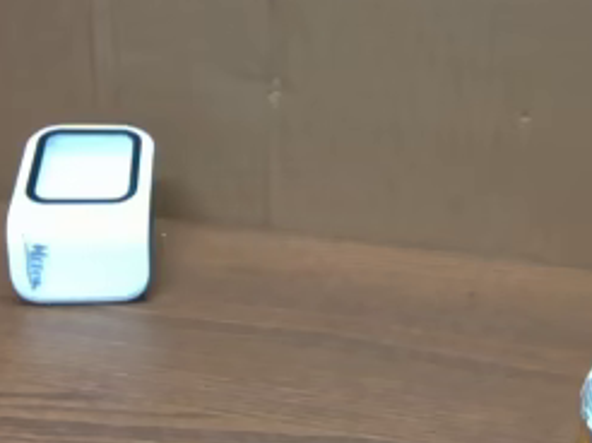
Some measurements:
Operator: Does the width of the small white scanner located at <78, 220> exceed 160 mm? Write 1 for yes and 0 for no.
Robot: 0
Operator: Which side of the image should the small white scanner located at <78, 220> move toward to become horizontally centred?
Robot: right
